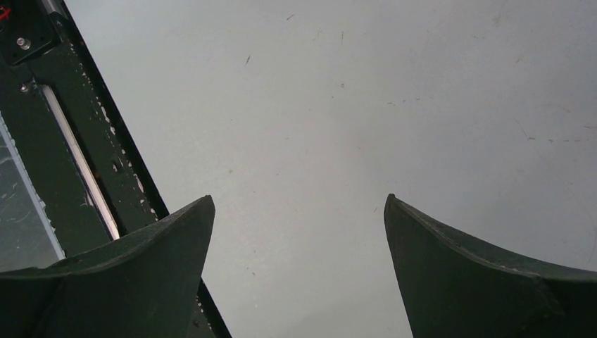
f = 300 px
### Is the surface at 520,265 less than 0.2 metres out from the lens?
Yes.

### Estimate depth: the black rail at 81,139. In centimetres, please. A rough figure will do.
37 centimetres.

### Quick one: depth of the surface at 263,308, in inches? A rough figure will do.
13 inches.

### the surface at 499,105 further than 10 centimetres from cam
Yes.

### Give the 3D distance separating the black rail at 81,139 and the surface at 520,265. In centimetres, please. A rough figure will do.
44 centimetres.

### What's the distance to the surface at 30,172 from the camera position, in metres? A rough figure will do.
0.37 metres.

